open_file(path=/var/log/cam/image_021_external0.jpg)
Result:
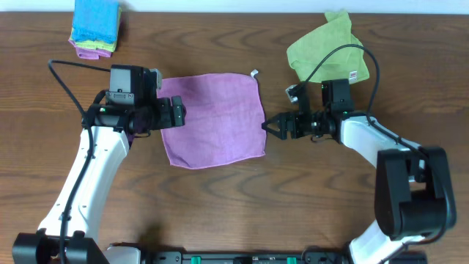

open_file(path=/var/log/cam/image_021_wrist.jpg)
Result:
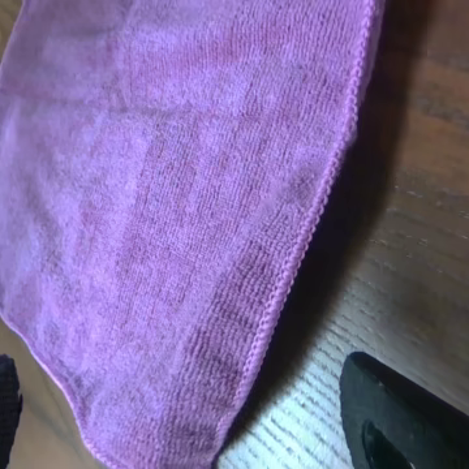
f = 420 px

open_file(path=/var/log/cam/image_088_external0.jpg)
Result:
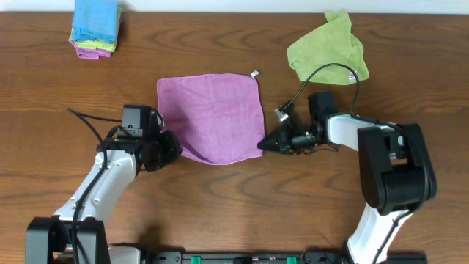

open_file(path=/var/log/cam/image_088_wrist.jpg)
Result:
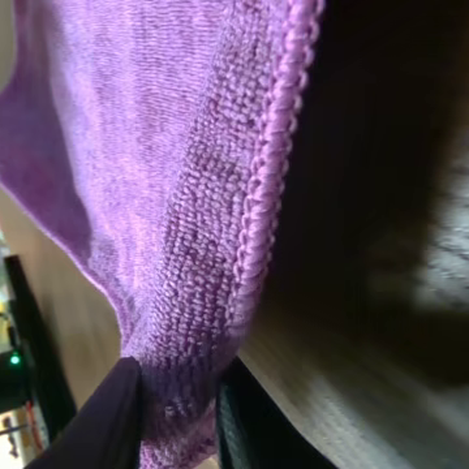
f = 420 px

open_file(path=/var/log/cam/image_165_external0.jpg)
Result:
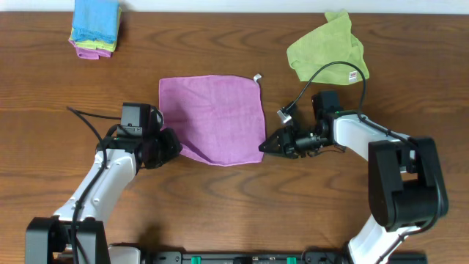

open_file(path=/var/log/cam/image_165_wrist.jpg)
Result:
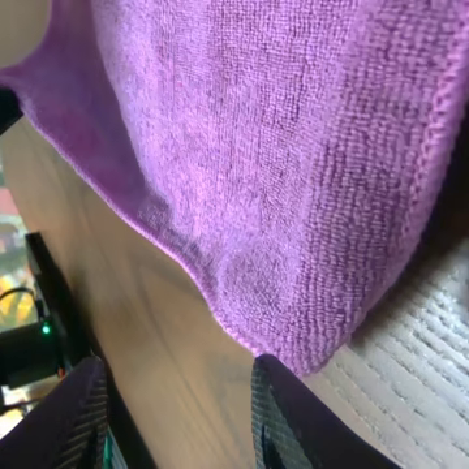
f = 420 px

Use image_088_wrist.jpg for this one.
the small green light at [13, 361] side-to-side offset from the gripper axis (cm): left: 17
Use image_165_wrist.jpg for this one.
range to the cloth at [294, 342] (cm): 11
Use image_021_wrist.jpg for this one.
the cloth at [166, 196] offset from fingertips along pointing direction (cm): 11
